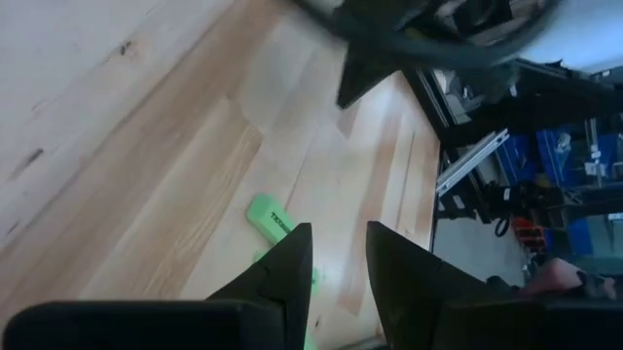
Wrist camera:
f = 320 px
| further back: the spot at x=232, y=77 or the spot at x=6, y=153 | The spot at x=232, y=77. |
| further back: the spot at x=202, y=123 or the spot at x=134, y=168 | The spot at x=202, y=123. |
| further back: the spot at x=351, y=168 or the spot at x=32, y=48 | The spot at x=351, y=168. |
